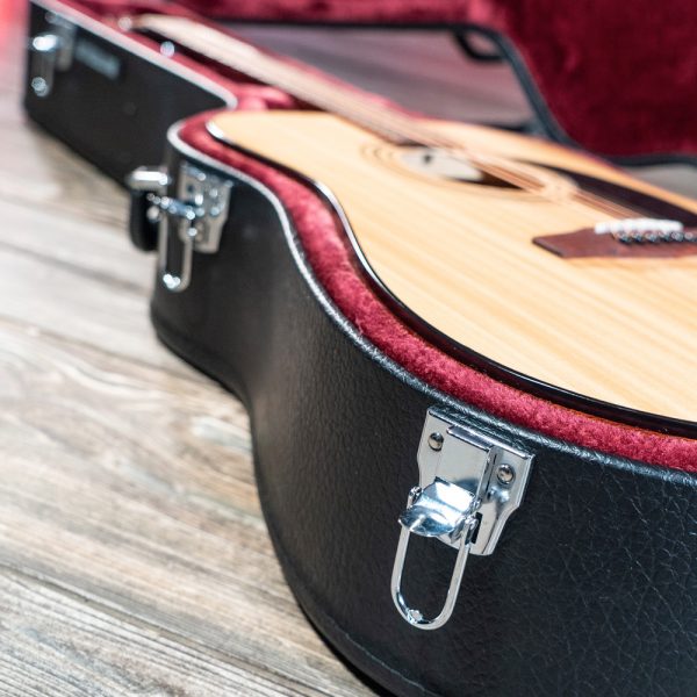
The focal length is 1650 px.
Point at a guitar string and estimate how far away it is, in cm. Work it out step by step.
Location: (349, 102)
Edges: (136, 19), (634, 214)
Apparent size = sqrt((634 - 136)^2 + (214 - 19)^2) = 535 px
True size: about 49.3 cm
Distance = focal length * true size / apparent size = 1650 * 49.3 / 535 = 152.0 cm
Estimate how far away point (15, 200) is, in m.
1.689
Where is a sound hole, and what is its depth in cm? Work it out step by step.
Location: (448, 167)
Edges: (401, 153), (517, 187)
Apparent size = sqrt((517 - 401)^2 + (187 - 153)^2) = 121 px
True size: about 9.6 cm
Distance = focal length * true size / apparent size = 1650 * 9.6 / 121 = 130.9 cm
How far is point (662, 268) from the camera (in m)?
1.139
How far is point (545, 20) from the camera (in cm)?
188.0
